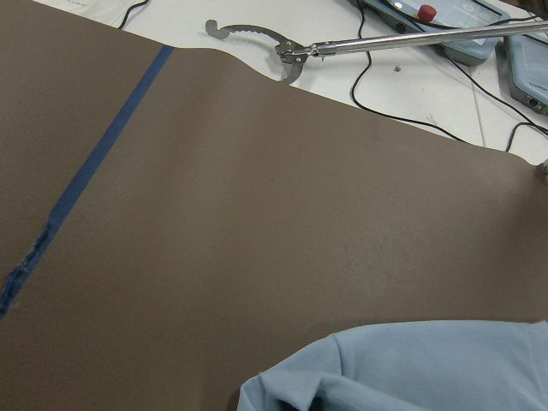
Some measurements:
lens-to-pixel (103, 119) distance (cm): 29.1
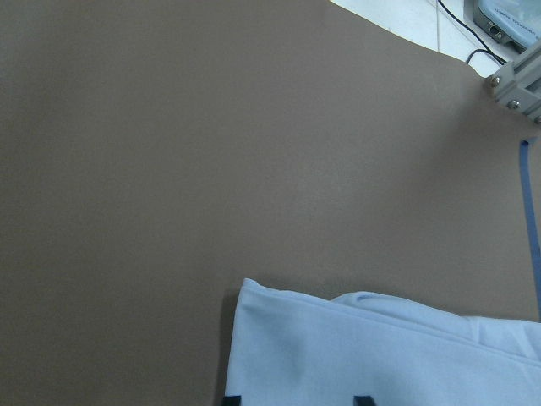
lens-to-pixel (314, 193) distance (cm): 23.9
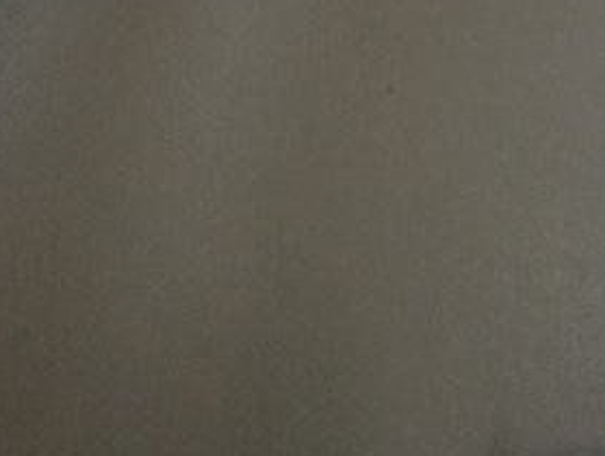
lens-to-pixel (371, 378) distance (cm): 23.8
